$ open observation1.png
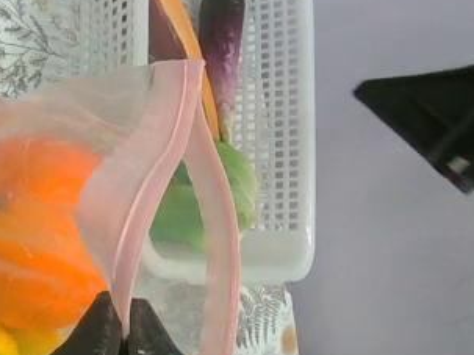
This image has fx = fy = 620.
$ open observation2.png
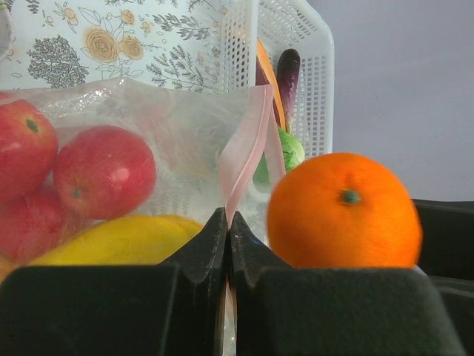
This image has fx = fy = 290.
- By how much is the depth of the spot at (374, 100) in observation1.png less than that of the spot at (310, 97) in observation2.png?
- 16.0 cm
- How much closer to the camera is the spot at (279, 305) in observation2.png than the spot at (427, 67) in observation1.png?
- 70.1 cm
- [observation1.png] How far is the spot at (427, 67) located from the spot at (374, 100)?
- Approx. 31.9 cm
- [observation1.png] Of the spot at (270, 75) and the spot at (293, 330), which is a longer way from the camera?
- The spot at (293, 330)
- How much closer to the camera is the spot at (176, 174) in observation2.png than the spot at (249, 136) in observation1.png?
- 30.1 cm
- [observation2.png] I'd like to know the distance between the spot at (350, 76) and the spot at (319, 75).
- Approx. 13.8 cm
